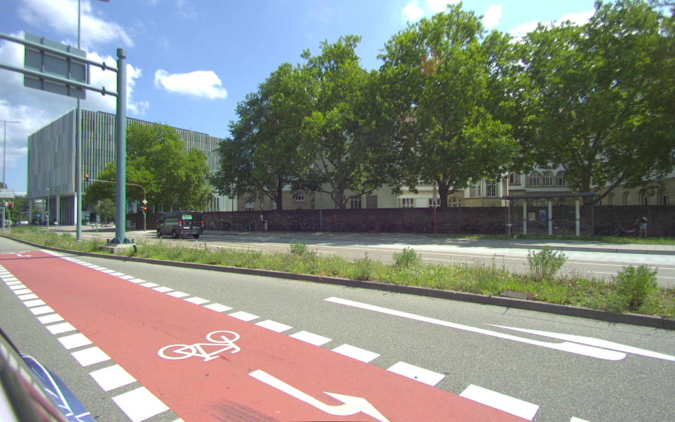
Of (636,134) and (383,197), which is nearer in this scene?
(636,134)

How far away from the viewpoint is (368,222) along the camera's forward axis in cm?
3305

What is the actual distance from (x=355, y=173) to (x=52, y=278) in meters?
27.2

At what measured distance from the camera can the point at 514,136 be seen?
26.7 m

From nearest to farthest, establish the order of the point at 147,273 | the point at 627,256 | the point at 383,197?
the point at 147,273 < the point at 627,256 < the point at 383,197

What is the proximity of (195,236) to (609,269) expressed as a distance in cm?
2716

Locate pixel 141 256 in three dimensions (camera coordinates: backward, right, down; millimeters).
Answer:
(-11646, -6350, 1500)

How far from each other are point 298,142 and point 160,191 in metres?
38.6

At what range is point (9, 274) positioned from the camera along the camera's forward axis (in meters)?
9.35

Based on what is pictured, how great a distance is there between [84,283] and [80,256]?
6668mm

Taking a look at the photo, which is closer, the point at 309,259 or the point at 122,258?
the point at 309,259

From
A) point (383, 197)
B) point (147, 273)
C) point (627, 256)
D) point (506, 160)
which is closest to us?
point (147, 273)

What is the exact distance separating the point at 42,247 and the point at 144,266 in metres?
10.3

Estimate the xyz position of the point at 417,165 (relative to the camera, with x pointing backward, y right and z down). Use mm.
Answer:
(-26225, 6367, -3189)

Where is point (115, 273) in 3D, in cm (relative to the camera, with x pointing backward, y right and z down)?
(-908, -560, 159)

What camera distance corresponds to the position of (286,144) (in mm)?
30183

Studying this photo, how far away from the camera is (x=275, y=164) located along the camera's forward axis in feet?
101

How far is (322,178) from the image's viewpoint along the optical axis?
39.1m

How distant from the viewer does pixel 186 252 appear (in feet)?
39.1

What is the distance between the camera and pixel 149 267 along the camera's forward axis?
33.0ft

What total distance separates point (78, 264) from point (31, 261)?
2.65 metres

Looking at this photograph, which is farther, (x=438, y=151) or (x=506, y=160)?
(x=438, y=151)

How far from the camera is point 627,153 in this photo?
90.6 ft
